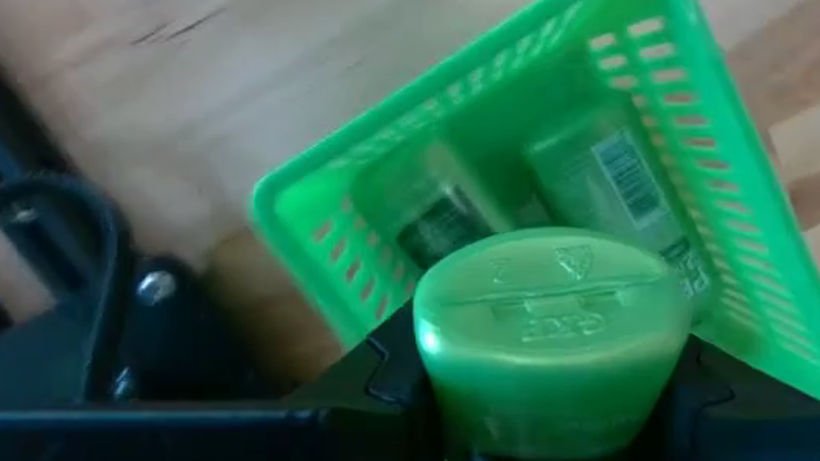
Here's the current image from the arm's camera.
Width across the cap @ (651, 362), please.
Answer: 3.4 cm.
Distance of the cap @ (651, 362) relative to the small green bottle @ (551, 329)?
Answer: 1.2 cm.
